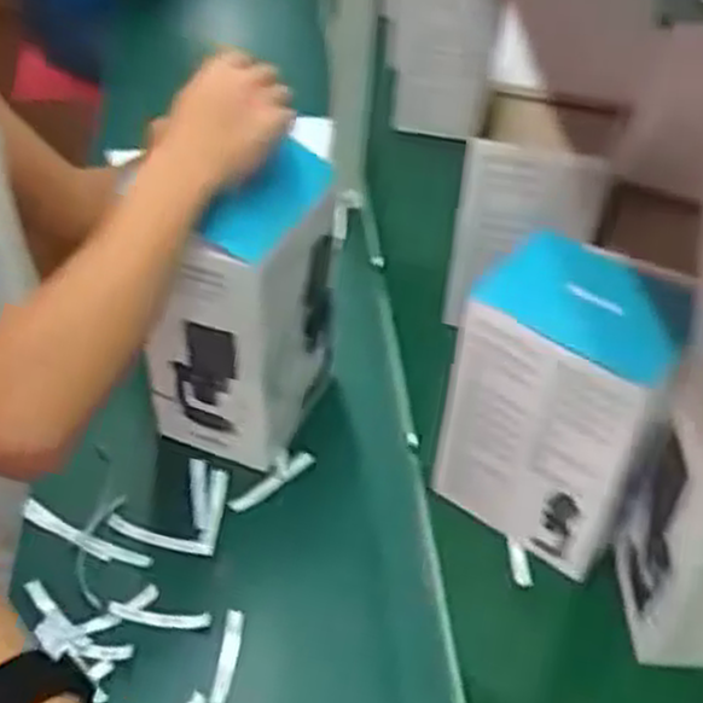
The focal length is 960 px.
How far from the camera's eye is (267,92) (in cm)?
74.0

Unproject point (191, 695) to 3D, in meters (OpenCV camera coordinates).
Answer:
(-0.120, 0.257, 0.716)

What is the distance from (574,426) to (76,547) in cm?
42.6

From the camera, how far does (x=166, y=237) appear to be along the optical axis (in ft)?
2.47

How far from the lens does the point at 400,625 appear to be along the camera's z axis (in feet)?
2.50

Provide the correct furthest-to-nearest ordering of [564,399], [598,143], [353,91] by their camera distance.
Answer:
[353,91] > [598,143] > [564,399]

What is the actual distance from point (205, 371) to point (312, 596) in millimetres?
208

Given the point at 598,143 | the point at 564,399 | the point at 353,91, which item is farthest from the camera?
the point at 353,91

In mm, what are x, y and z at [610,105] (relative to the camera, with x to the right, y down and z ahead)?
(260, -247, 975)

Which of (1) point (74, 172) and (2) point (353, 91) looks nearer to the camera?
(1) point (74, 172)

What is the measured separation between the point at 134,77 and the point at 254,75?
4.690ft

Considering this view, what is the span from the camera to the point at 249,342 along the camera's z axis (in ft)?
2.58

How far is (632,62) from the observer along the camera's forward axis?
0.93 meters

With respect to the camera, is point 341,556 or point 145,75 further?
point 145,75

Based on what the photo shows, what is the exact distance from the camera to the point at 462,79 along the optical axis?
1.29 metres

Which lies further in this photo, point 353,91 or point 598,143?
point 353,91

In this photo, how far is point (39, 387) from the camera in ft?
1.98

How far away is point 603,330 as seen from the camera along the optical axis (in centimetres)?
70.5

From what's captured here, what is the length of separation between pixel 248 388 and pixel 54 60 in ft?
4.76

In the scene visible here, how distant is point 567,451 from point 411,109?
0.78 m

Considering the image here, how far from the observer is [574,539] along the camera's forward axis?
0.80 m

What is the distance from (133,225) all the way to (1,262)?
14.4 cm

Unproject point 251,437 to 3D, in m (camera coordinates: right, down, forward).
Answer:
(-0.090, 0.078, 0.870)
